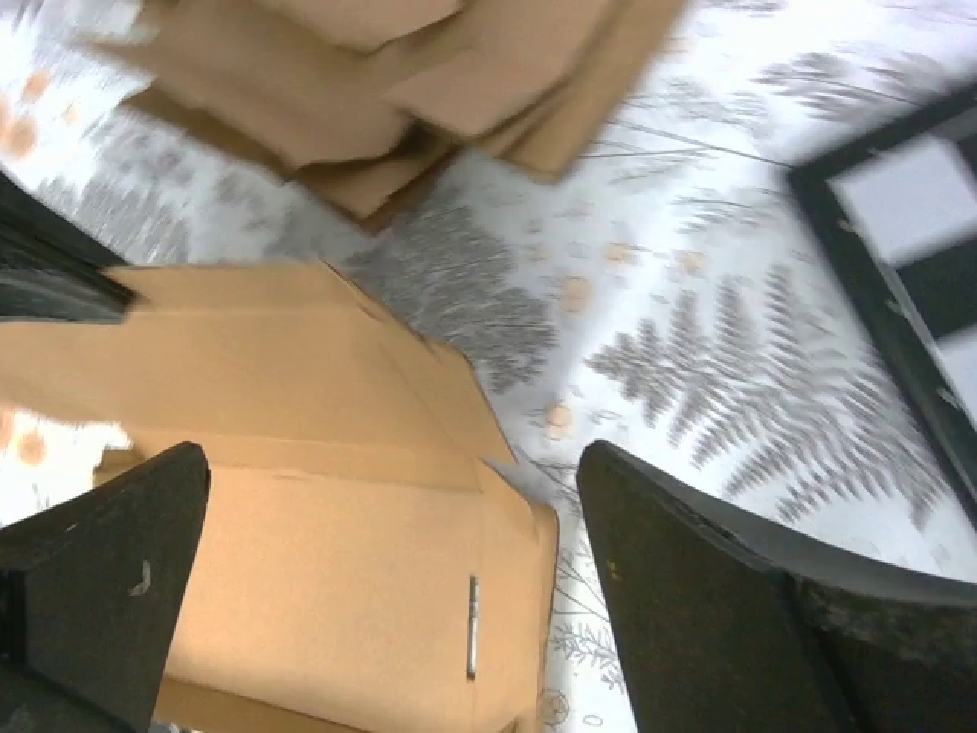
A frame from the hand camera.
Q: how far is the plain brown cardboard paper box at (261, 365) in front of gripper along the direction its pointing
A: approx. 6.6 cm
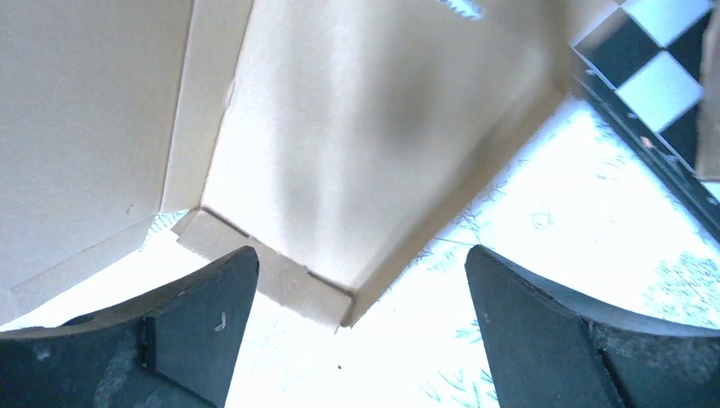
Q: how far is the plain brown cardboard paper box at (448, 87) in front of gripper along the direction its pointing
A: approx. 13.8 cm
